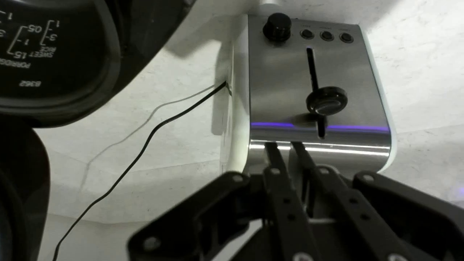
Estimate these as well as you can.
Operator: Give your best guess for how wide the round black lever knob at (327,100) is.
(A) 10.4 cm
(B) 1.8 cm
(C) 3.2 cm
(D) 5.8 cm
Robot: (C) 3.2 cm
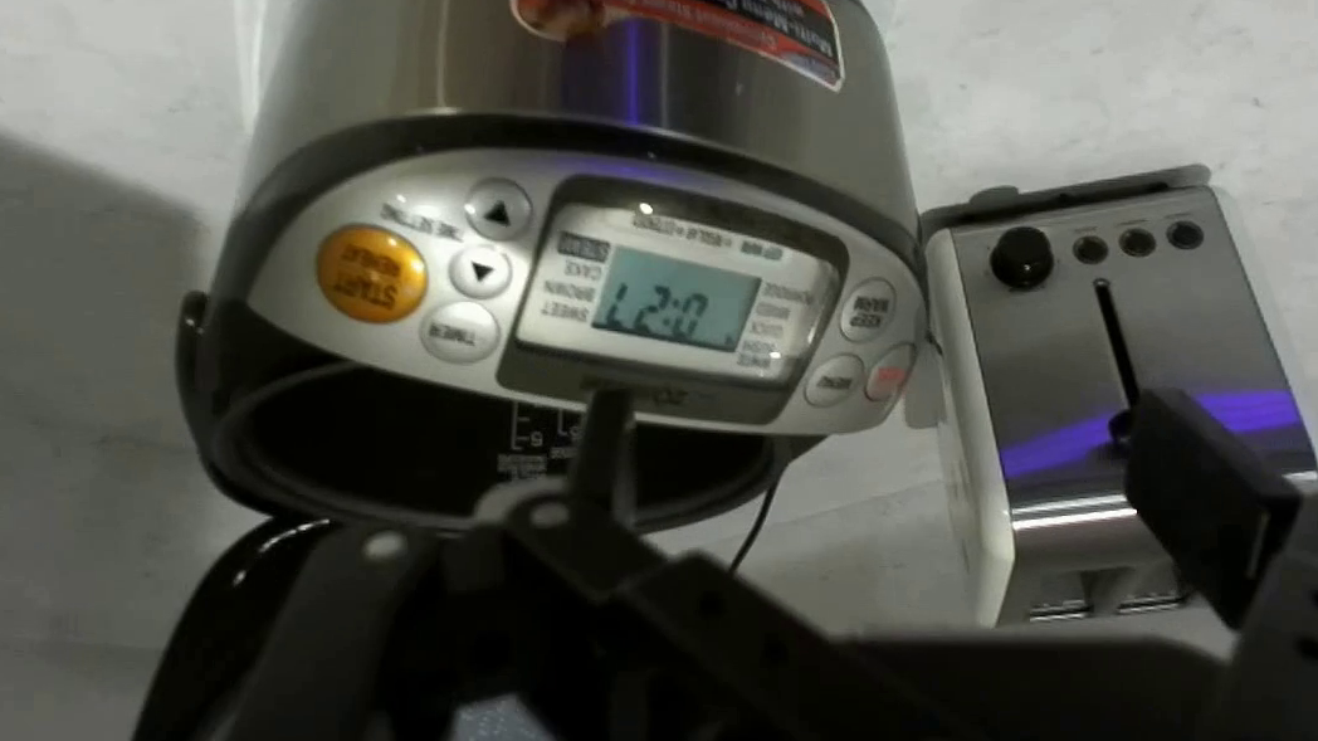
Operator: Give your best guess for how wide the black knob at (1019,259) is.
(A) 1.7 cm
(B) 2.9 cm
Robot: (B) 2.9 cm
